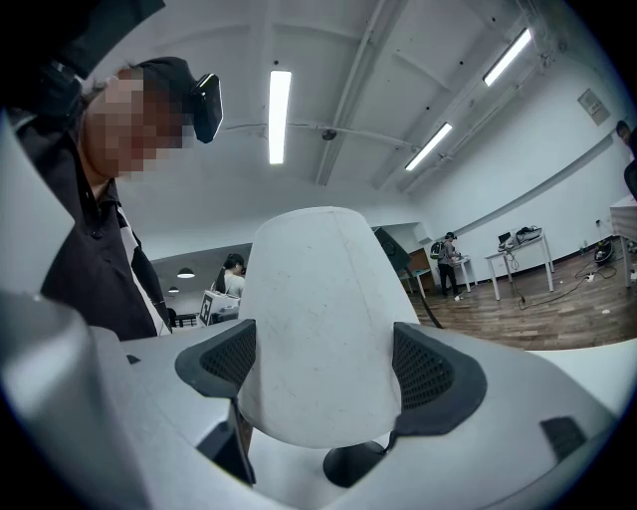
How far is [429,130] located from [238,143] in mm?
3639

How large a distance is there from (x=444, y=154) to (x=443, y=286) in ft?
10.39

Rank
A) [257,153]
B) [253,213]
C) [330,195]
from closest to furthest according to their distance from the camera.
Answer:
[257,153] < [253,213] < [330,195]

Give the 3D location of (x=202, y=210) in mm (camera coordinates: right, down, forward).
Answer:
(-2586, -911, 2767)

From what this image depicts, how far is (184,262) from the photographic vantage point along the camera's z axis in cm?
420.7

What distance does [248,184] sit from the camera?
3.13 meters

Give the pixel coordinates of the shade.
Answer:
(319, 328)

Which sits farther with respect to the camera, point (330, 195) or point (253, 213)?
point (330, 195)

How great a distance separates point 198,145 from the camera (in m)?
1.96

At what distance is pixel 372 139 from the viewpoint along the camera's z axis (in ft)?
8.54

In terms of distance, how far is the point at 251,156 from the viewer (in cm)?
258.5

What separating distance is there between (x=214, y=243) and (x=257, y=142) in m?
2.12

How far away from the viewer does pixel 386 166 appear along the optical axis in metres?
3.40

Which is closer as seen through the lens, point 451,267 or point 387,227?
point 451,267

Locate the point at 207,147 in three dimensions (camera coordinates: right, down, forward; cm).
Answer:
(-208.7, -193.1, 207.6)

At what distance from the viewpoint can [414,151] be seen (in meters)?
2.61

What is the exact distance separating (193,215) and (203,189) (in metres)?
0.67

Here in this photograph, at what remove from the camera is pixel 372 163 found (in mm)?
3300
